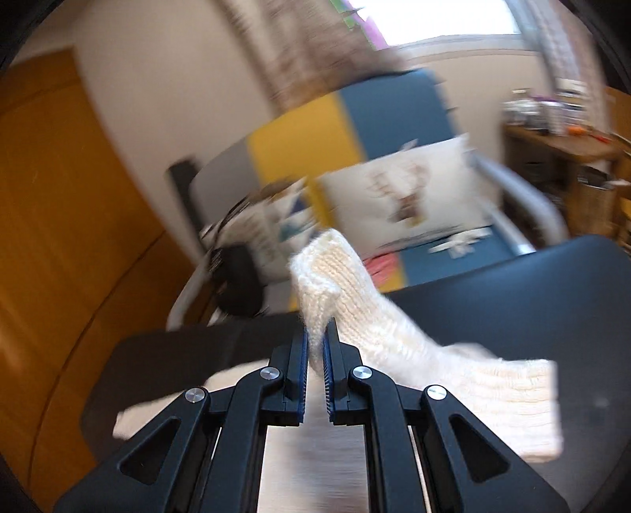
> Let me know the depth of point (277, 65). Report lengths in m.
0.751 m
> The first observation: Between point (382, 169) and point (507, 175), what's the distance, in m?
0.391 m
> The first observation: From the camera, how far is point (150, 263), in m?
1.265 m
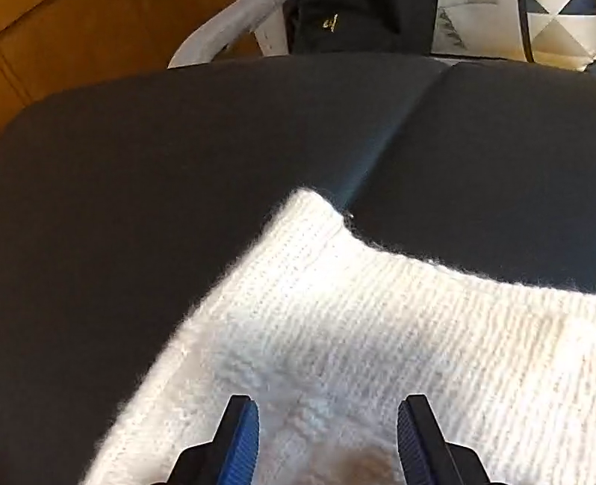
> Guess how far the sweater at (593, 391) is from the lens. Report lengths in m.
0.124 m
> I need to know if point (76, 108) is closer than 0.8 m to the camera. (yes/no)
Yes
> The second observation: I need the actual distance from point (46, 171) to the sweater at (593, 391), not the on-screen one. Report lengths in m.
0.525 m
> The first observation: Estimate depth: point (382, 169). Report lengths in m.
0.690 m
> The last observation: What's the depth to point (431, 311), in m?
0.166 m
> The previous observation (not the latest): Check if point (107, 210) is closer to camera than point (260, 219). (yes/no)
No
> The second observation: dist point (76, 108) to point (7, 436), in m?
0.493 m
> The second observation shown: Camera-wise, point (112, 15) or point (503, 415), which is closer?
Point (503, 415)
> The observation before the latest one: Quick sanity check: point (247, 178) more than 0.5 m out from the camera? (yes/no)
Yes
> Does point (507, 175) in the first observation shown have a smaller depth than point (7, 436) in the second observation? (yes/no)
No
